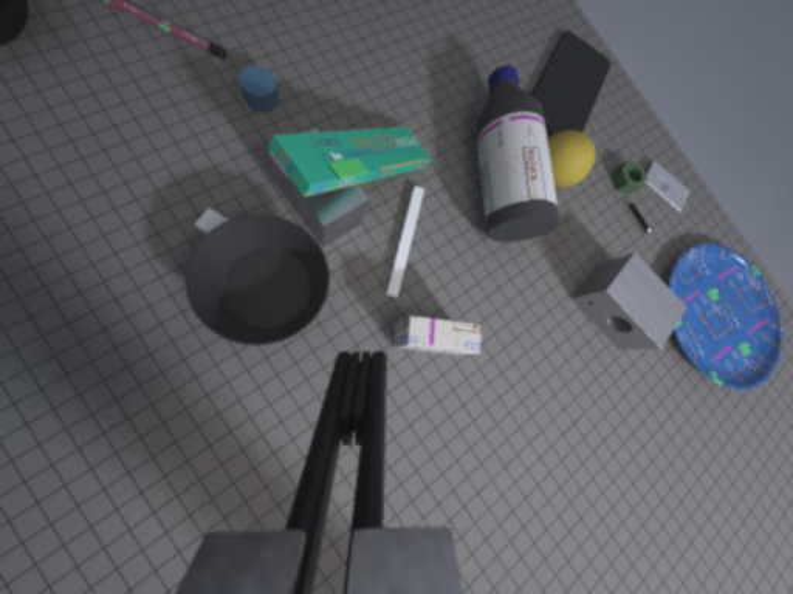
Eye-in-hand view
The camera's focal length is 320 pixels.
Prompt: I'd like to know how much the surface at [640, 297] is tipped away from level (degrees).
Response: 0°

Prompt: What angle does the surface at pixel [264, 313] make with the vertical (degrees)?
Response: 90°

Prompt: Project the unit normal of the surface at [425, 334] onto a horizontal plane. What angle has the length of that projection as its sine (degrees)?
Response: 0°

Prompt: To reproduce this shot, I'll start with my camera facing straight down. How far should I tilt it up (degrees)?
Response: 17°

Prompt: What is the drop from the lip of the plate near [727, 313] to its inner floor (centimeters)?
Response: 1.0cm

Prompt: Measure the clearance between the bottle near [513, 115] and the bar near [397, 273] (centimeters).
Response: 5.8cm

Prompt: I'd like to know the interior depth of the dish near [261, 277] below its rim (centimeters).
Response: 3.3cm

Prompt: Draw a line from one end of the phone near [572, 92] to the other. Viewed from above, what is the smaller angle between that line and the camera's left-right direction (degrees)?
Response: 62°

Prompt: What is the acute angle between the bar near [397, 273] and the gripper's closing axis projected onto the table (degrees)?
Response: 75°

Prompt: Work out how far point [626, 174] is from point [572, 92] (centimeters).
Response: 12.1cm

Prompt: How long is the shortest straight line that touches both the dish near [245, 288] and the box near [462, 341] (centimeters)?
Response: 6.5cm

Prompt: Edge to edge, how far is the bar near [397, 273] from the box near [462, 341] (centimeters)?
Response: 2.2cm

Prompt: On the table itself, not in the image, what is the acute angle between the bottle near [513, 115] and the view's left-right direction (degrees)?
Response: 87°

